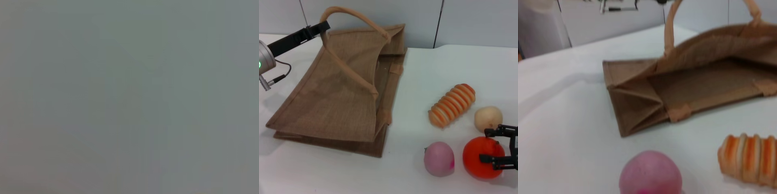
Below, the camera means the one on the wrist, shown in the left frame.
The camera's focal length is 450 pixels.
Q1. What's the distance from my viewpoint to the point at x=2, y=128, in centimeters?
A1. Around 29.2 centimeters.

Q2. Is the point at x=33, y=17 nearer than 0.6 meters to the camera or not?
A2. yes

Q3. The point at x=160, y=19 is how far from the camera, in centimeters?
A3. The depth is 30.2 centimeters.

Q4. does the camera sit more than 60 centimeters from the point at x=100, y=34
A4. no

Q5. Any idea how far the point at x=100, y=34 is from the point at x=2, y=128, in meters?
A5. roughly 0.088 meters

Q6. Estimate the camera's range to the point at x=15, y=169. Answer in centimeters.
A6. About 31.0 centimeters.

